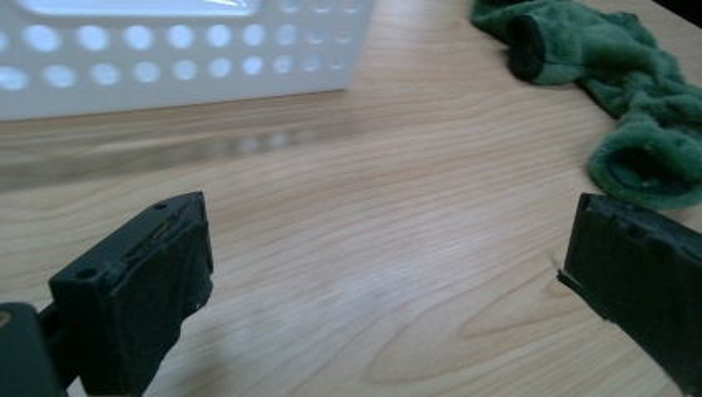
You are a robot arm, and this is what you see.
Operator: how far away is the green garment at column 638, row 91 from the basket wall at column 182, row 57
In cm, please.
Robot: 29.5
Operator: Which is at less depth: the basket wall at column 182, row 57 or the green garment at column 638, row 91?
Robot: basket wall
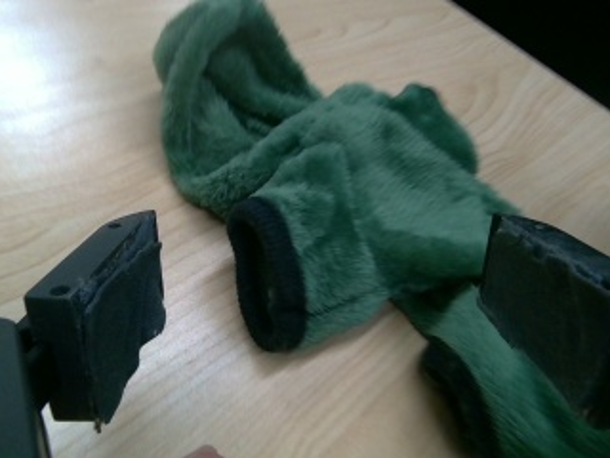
Operator: how far away is the dark-edged cuff at column 265, row 277 from the point at column 21, row 361
In cm, please.
Robot: 9.7
Operator: Which is at less depth: the dark-edged cuff at column 265, row 277 or the point at column 21, row 361?
Robot: point at column 21, row 361
